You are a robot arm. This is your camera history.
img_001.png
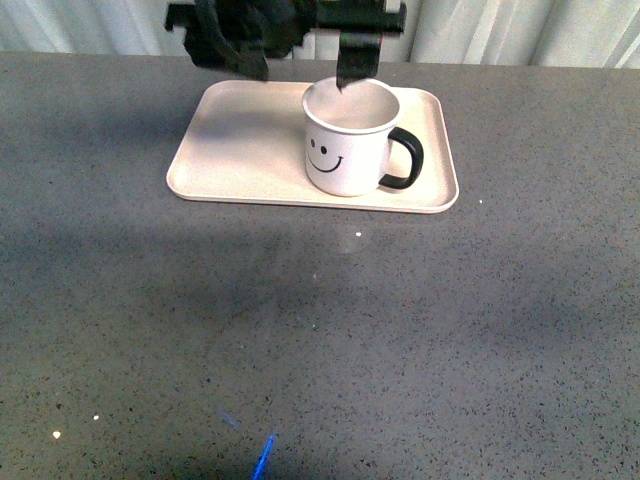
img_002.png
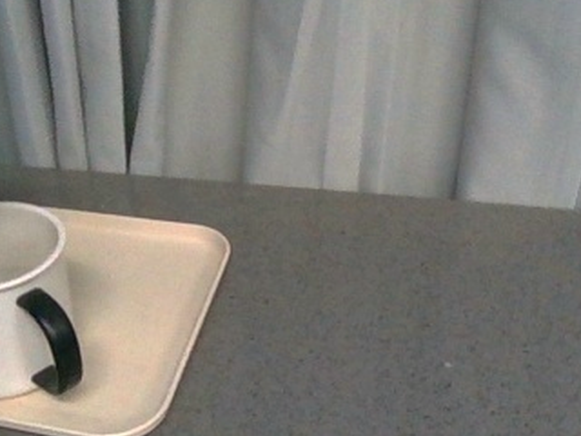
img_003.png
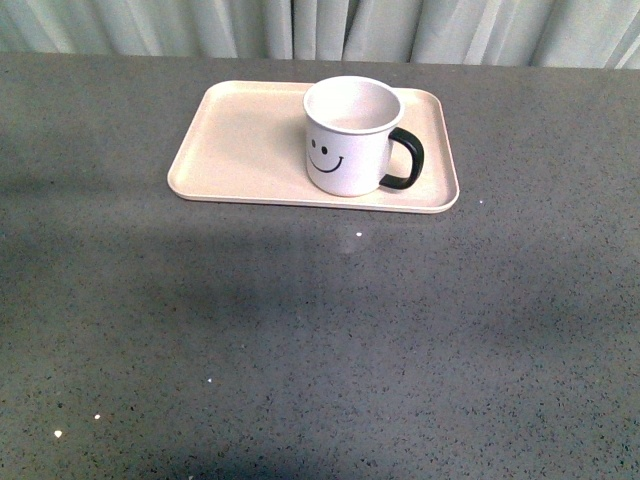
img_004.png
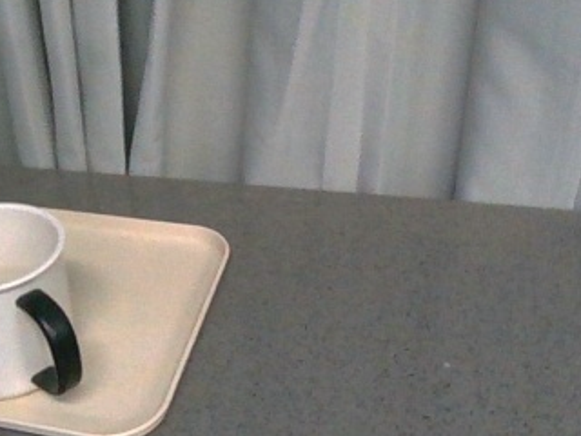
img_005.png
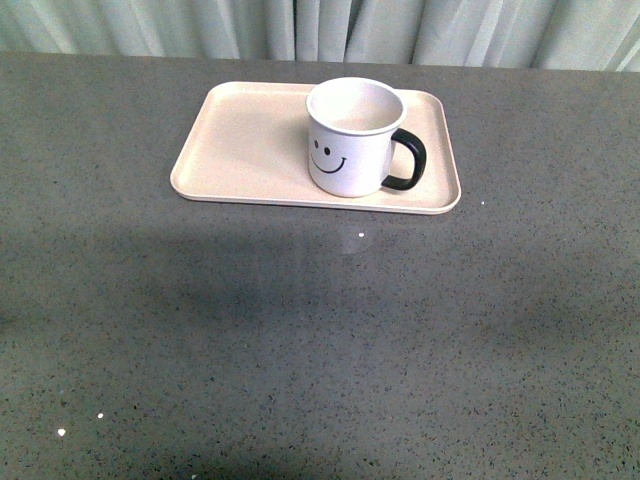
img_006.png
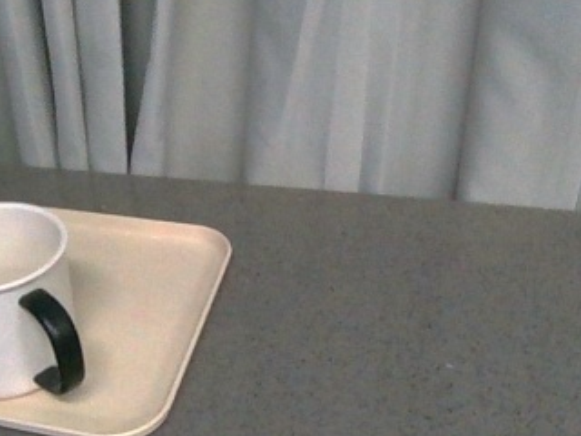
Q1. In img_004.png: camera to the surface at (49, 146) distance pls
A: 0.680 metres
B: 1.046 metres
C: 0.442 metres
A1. A

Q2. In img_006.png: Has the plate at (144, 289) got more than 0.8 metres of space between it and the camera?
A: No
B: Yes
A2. A

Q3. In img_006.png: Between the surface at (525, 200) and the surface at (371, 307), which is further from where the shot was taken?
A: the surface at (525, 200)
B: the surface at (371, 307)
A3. A

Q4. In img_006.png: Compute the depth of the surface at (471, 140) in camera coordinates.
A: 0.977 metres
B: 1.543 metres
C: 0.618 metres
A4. C

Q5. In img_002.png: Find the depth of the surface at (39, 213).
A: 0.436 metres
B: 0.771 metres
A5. A

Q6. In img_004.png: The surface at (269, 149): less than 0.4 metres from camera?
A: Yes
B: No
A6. B

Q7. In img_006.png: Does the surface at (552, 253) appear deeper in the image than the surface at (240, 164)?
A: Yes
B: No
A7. B

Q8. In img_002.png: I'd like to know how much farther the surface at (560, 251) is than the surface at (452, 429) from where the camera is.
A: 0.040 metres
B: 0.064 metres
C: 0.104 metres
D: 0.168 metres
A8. D

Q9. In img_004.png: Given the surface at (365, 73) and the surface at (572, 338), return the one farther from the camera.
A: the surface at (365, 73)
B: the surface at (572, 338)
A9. A

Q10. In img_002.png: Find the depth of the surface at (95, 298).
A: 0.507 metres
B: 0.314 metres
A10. A

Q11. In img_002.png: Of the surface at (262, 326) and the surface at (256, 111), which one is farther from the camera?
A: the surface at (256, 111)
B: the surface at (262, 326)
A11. A

